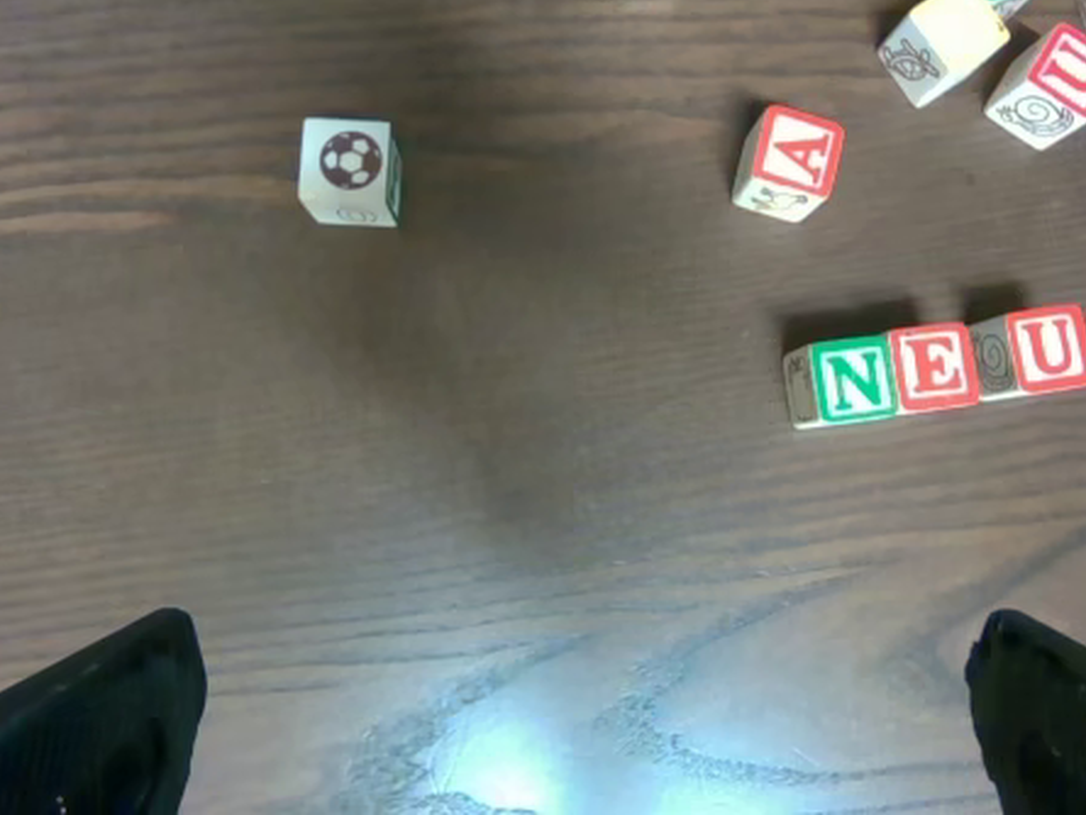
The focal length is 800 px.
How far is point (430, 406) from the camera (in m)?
0.297
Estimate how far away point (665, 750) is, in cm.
28.8
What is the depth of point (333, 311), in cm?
29.8
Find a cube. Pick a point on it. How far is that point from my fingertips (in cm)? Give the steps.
Where the fingertips would meet: pixel (570, 657), depth ≈ 9.5 cm
Cube: pixel (950, 32), depth ≈ 29.7 cm
Forward = object depth - fingertip depth = 29.7 - 9.5 = 20.2 cm
Right of the fingertips ≈ 14.2 cm
Down from the fingertips ≈ -16.4 cm
Distance = sqrt(forward^2 + right^2 + down^2) = sqrt(20.2^2 + 14.2^2 + (-16.4)^2) = 29.6 cm
